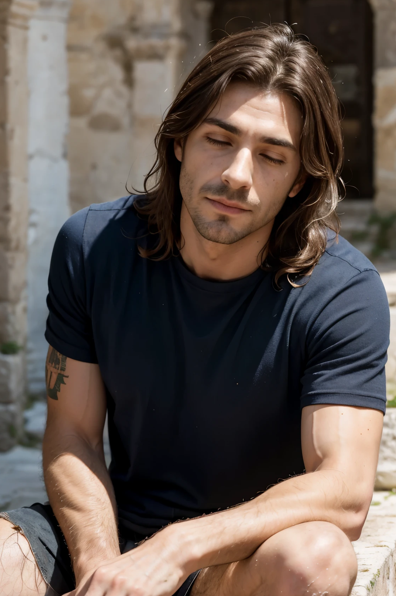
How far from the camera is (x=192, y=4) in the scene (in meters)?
7.67

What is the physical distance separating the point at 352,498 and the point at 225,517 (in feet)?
0.96

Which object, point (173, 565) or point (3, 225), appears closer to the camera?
point (173, 565)

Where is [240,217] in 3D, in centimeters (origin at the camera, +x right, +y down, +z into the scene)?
(10, -20, 219)

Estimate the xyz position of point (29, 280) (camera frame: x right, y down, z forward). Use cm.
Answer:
(-110, -12, 586)

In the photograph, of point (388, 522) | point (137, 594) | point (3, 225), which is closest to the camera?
point (137, 594)

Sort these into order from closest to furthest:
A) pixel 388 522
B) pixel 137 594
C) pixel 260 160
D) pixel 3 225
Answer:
pixel 137 594
pixel 260 160
pixel 388 522
pixel 3 225

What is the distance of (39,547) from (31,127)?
406 centimetres

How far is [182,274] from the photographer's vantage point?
7.50 feet

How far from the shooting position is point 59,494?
2.18 m

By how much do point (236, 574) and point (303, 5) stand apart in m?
7.02

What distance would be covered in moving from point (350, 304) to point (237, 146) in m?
0.47

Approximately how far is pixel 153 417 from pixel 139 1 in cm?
556

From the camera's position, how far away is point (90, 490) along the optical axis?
85.7 inches

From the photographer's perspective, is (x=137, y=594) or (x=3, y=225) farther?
(x=3, y=225)

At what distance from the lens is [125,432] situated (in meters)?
2.29

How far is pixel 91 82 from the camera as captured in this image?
24.1ft

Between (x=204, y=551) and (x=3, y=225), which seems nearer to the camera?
(x=204, y=551)

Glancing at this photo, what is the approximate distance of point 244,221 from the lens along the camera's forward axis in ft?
7.20

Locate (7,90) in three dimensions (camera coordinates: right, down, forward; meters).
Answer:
(-1.04, -1.13, 4.88)

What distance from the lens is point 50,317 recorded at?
2364 mm

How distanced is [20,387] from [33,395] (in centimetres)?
46

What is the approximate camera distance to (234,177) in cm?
213
